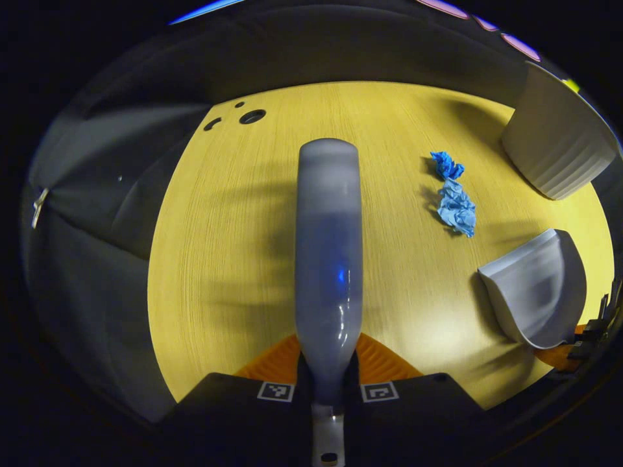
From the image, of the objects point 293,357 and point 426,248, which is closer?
point 293,357

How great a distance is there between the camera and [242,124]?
0.321m

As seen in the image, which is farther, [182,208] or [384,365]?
[182,208]

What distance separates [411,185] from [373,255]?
0.111m

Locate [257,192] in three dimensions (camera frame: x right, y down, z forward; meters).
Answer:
(-0.069, -0.058, 0.253)

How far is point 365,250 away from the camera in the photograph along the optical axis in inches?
8.08

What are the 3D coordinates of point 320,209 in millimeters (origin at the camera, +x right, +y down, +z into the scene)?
(5, -15, 109)

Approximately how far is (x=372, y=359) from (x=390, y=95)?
0.463 m

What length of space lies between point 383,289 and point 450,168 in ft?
0.627

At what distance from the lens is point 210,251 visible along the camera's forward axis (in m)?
0.233

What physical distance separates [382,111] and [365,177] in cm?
17.8

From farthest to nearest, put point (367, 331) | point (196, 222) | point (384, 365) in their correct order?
1. point (196, 222)
2. point (367, 331)
3. point (384, 365)

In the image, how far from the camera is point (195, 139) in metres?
0.333

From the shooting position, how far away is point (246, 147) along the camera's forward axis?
11.48 inches

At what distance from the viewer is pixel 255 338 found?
7.42 inches

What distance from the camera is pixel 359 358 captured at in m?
0.089

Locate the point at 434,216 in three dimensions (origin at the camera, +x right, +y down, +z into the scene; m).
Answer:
(0.142, -0.024, 0.210)

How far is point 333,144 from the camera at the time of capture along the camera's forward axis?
120mm

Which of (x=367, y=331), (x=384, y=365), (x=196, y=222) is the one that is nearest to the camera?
(x=384, y=365)

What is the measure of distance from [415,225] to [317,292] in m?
0.162

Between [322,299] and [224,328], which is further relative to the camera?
[224,328]

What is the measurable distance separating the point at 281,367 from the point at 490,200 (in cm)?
32.7

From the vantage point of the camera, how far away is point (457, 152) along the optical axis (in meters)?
0.237
